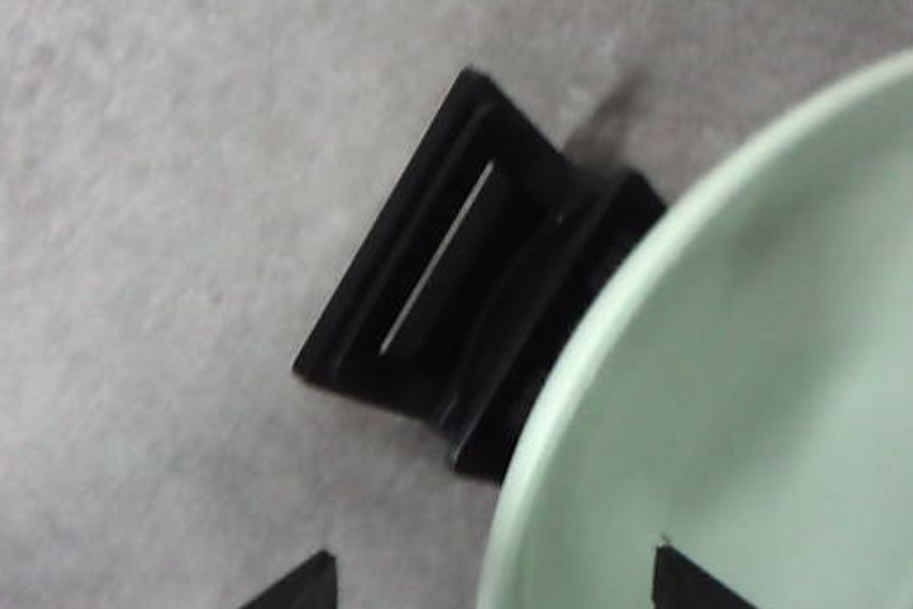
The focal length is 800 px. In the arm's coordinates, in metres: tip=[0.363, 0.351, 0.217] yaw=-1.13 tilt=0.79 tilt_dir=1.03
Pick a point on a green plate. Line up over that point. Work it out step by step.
Green plate: pixel (799, 403)
Going straight down, the gripper lands at: (507, 577)
Offset right in the image ~ 0.035 m
Offset up in the image ~ 0.040 m
Image right, in the arm's axes = (cos(yaw), sin(yaw)) = (cos(-1.13), sin(-1.13)) = (0.427, -0.904)
Image up, in the arm's axes = (-sin(yaw), cos(yaw)) = (0.904, 0.427)
Move = offset right * image right + offset up * image up = 0.035 * (0.427, -0.904) + 0.040 * (0.904, 0.427) = (0.051, -0.015) m
New position = tip + move = (0.363, 0.351) + (0.051, -0.015) = (0.414, 0.336) m
Length of the move = sqrt(0.051**2 + (-0.015)**2) = 0.053 m
Lined up to begin with (within 0.02 m)? 0.053 >= 0.02, so no
